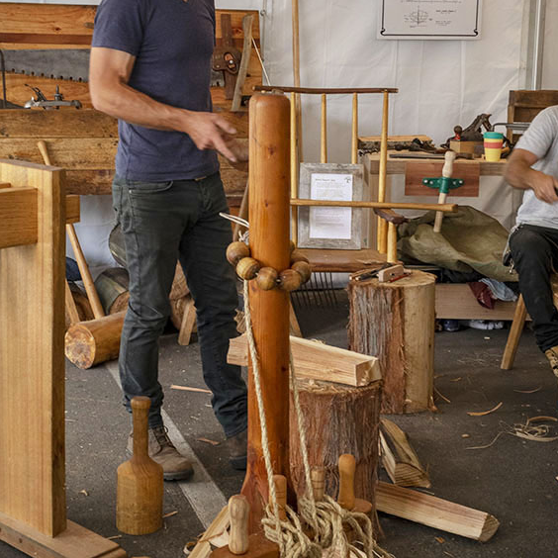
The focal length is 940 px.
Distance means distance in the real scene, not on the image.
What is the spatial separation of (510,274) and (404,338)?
1.28 m

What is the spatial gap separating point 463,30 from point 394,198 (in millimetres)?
1121

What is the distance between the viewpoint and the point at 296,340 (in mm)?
3034

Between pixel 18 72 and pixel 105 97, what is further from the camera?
pixel 18 72

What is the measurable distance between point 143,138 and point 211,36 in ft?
1.40

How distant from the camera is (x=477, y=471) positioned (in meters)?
3.21

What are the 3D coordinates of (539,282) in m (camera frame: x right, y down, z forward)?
(1.06, 0.01, 3.79)

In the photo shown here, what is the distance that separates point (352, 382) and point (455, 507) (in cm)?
48

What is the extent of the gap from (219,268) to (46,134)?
6.11 ft

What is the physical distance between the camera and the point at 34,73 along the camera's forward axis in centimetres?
502

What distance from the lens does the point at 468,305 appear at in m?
4.90

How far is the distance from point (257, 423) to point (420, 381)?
2071 mm

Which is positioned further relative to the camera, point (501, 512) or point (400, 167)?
point (400, 167)

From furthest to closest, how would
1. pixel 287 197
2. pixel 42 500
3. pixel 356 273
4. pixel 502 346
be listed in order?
pixel 502 346 > pixel 356 273 > pixel 42 500 > pixel 287 197

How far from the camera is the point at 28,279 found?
2399mm

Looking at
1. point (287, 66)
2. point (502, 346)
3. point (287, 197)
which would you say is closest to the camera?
point (287, 197)

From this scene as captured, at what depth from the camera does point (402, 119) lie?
5.77 metres

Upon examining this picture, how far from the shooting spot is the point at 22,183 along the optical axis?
2360mm

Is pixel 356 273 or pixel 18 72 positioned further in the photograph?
pixel 18 72

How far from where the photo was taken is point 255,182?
67.1 inches

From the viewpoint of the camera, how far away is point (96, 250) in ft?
17.9

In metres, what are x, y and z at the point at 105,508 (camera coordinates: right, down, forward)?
(-0.53, 0.70, 2.89)

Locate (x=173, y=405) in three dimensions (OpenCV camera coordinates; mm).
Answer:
(-426, 511, 3825)
